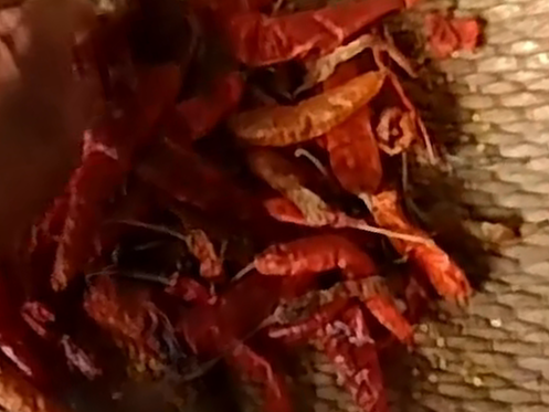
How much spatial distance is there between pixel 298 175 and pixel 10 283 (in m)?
0.130

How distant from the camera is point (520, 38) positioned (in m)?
0.387

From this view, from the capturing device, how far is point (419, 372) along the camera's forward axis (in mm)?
357

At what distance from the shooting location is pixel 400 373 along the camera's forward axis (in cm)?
35.7

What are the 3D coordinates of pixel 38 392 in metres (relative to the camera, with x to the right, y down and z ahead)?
(-0.094, 0.075, 0.352)

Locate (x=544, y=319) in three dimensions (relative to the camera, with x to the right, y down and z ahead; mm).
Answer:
(113, 48, 356)

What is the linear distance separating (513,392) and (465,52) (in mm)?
155

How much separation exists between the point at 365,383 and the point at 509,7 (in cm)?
18.2

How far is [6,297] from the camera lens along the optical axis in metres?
0.372

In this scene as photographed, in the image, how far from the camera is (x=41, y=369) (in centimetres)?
35.9

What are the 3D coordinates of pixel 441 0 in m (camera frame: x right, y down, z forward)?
(0.078, -0.096, 0.407)

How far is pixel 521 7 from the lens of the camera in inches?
15.33

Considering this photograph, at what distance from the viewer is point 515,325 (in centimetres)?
35.9

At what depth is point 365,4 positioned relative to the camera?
15.57 inches

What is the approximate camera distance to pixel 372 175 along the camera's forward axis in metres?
0.370
